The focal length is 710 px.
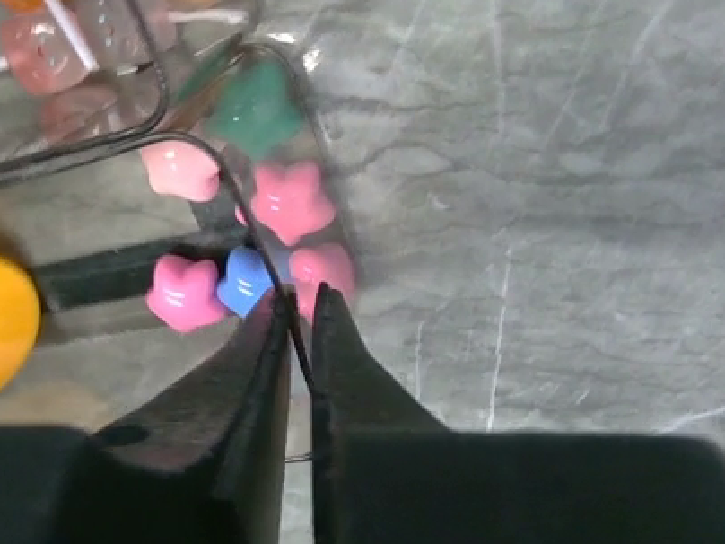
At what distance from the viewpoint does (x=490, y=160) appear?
0.576 ft

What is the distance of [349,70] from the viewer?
167 mm

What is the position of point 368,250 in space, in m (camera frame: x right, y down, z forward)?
(0.001, -0.006, 0.194)

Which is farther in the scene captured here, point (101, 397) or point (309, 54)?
point (101, 397)

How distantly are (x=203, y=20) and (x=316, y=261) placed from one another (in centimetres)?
6.8

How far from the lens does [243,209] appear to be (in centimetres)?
18.7

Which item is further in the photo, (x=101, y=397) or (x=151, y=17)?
(x=101, y=397)

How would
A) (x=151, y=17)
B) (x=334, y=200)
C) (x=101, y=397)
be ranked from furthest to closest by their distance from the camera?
(x=101, y=397), (x=334, y=200), (x=151, y=17)

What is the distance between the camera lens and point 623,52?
15.7cm

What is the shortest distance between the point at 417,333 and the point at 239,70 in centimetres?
9.0

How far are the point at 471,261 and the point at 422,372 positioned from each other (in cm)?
4.2

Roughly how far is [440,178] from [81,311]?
0.400 feet

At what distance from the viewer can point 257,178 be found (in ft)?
0.587

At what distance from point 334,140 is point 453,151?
0.030 m

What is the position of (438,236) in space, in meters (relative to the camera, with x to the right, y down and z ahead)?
(0.020, -0.010, 0.189)

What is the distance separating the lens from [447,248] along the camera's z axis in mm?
191

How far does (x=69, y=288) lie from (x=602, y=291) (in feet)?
0.515

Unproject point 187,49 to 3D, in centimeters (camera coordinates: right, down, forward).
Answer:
(-4.2, -5.4, 16.6)

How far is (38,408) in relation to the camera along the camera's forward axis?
0.249 m

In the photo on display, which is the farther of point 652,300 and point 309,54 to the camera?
point 652,300

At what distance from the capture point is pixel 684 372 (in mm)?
203

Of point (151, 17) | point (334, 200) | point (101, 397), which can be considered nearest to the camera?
point (151, 17)

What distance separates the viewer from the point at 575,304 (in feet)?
0.640
